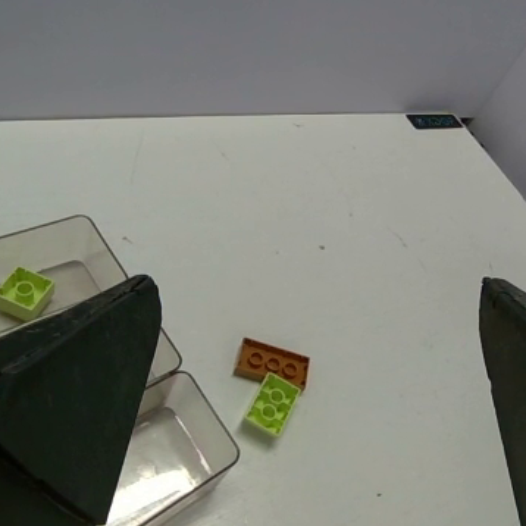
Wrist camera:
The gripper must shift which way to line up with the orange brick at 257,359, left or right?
left

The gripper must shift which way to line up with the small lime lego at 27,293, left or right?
left

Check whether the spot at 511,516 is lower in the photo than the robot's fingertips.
yes

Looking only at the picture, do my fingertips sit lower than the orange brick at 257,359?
no

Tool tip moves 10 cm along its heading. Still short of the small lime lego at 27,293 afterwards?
yes

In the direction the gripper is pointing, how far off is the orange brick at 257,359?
15.0 cm

